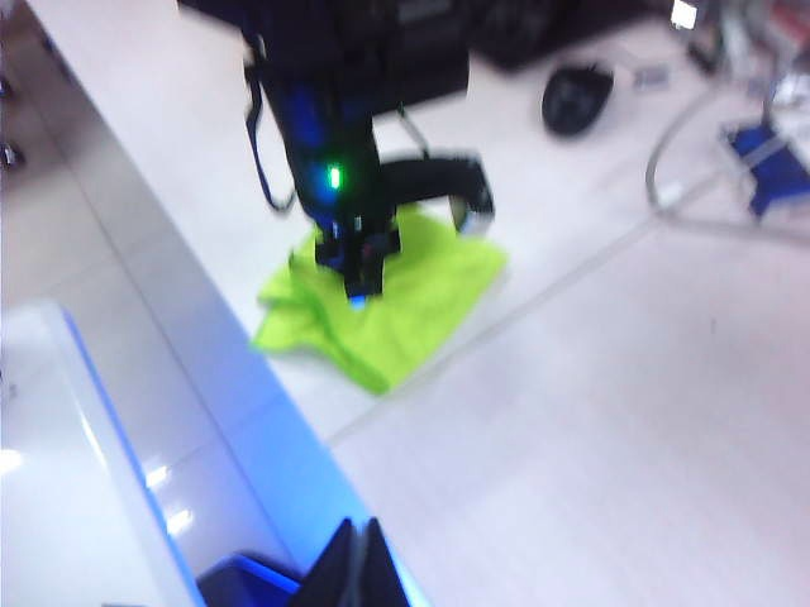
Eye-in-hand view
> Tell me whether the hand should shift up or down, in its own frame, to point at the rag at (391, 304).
Move the gripper down.
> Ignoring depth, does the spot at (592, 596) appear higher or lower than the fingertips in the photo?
The spot at (592, 596) is lower in the photo.
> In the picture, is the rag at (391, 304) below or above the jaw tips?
The rag at (391, 304) appears above the jaw tips in the picture.
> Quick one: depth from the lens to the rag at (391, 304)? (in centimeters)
I'd estimate 45.6 cm.
